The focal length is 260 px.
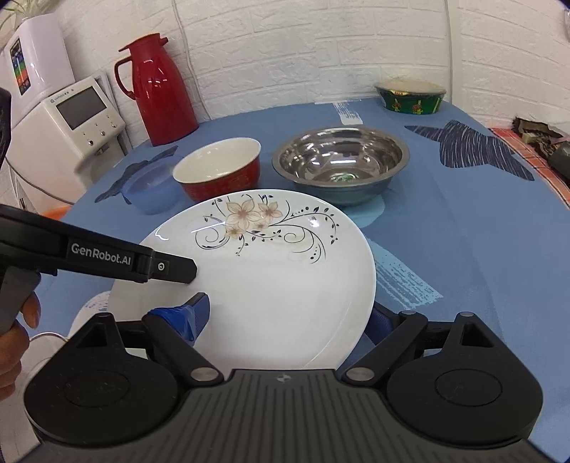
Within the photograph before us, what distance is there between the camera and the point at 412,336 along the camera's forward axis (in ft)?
0.239

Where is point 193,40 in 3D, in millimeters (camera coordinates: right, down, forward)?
(-234, -495, 525)

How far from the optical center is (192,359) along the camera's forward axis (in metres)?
0.061

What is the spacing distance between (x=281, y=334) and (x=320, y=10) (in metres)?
0.659

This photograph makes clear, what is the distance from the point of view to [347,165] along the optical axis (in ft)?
0.981

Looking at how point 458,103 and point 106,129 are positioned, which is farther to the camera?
point 106,129

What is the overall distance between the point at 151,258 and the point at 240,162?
0.226 m

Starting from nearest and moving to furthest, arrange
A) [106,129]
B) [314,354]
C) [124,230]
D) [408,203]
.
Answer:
[314,354]
[408,203]
[124,230]
[106,129]

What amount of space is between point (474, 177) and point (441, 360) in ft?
1.015

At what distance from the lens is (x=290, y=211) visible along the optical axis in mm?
194

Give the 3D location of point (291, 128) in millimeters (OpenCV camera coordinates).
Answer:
(12, -200, 483)

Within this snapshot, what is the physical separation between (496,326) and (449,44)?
67.0cm

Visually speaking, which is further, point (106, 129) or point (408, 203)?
point (106, 129)

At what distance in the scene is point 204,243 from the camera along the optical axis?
0.198 metres

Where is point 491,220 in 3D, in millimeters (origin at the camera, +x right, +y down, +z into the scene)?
(212, -13, 213)

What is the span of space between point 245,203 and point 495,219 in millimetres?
249

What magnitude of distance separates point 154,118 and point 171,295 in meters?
0.572

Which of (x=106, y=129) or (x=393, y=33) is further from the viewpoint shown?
(x=106, y=129)

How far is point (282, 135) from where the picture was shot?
46.2 cm

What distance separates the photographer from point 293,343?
0.140 m

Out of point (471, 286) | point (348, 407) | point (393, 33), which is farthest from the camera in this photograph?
point (393, 33)

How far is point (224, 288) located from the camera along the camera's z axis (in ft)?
0.582

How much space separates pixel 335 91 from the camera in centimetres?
59.2
